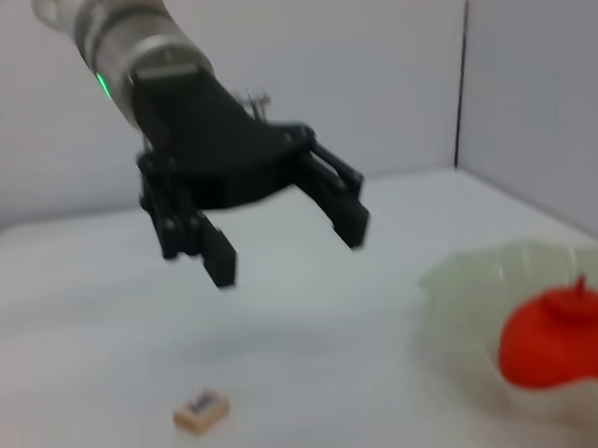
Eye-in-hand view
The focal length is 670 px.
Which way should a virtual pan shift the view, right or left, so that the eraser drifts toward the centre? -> Left.
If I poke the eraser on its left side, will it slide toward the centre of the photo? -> Yes.
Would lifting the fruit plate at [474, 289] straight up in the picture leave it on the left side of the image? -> No.
